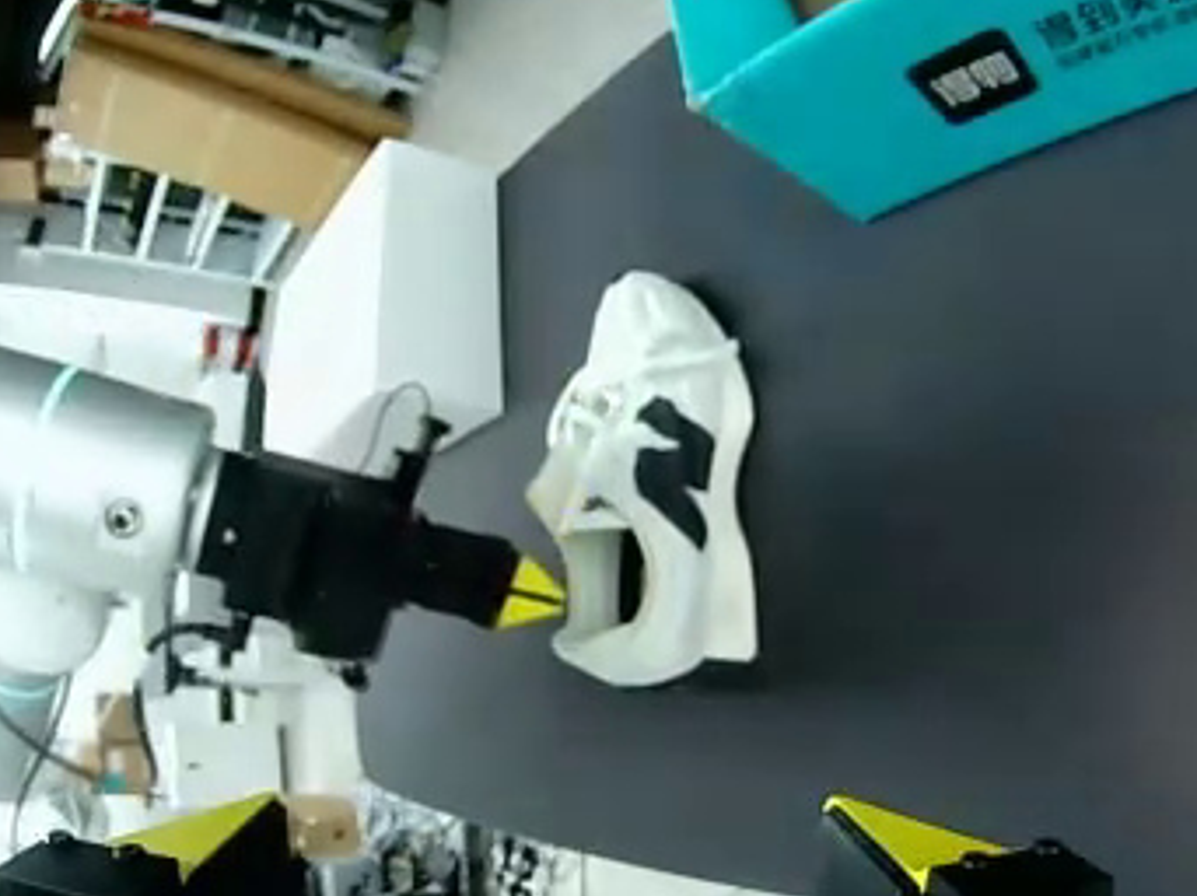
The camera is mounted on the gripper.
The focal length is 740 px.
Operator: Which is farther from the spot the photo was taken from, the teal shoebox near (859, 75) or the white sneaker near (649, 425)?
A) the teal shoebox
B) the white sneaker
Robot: B)
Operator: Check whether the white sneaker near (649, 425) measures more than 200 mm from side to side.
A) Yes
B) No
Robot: B)
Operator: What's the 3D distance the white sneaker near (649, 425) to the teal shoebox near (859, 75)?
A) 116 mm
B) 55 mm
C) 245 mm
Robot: C)
